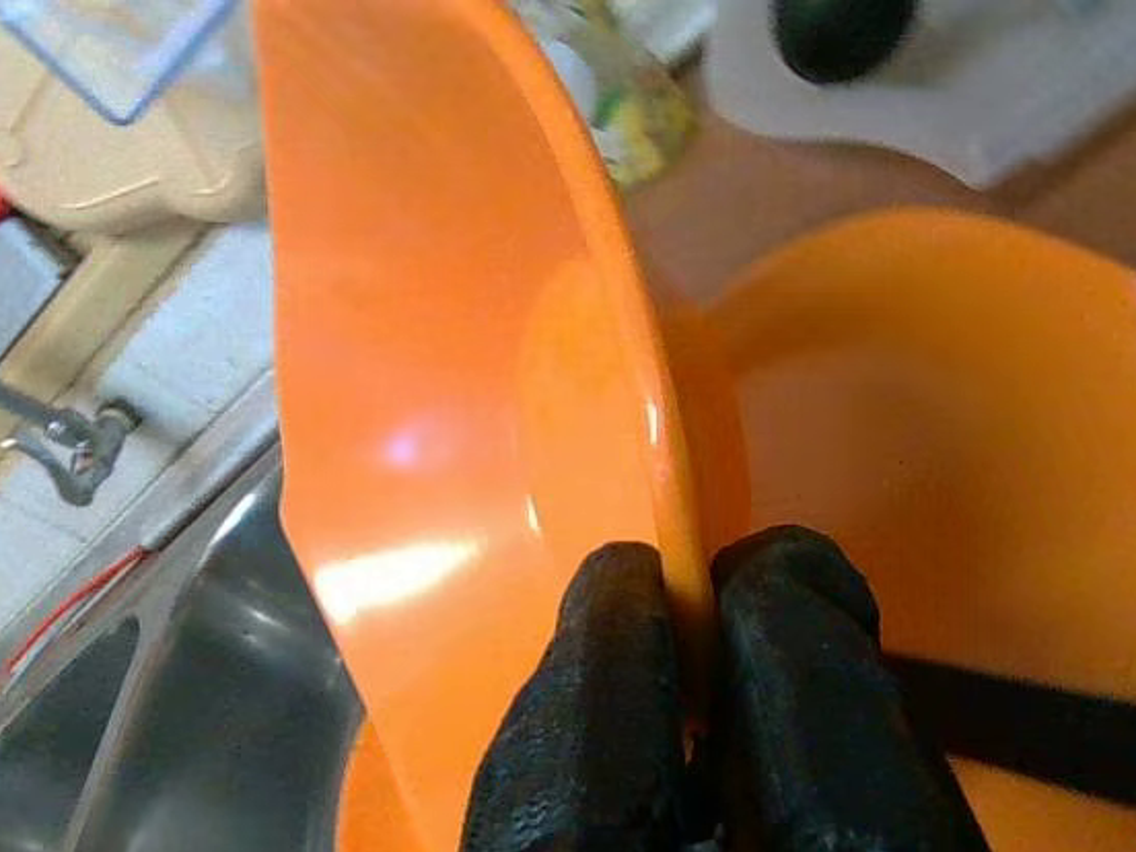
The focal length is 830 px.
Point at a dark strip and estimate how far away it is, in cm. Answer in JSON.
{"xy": [1083, 737], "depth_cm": 13.4}
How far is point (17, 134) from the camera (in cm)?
48.6
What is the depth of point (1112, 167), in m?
0.206
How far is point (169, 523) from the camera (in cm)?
63.3
